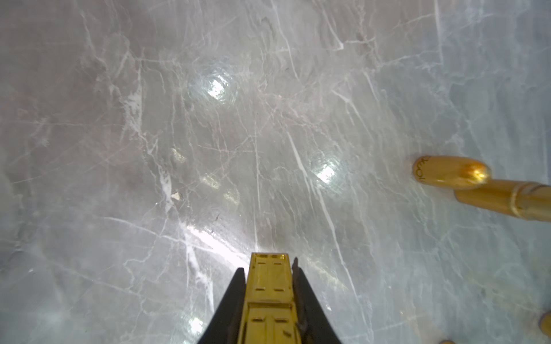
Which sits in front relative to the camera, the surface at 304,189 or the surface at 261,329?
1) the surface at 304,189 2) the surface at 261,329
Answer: 2) the surface at 261,329
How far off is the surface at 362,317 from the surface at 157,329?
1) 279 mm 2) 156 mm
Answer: 2) 156 mm
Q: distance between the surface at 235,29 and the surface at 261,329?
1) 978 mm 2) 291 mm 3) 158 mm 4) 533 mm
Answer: 3) 158 mm
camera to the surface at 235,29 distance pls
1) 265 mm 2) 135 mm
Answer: 2) 135 mm
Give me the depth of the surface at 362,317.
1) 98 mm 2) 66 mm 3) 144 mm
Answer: 3) 144 mm
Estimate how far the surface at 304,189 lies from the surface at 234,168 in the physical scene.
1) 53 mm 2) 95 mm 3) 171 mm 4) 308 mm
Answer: 1) 53 mm
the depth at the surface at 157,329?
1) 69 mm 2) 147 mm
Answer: 2) 147 mm
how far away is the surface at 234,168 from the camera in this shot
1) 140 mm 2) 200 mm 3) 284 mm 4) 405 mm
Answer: 1) 140 mm
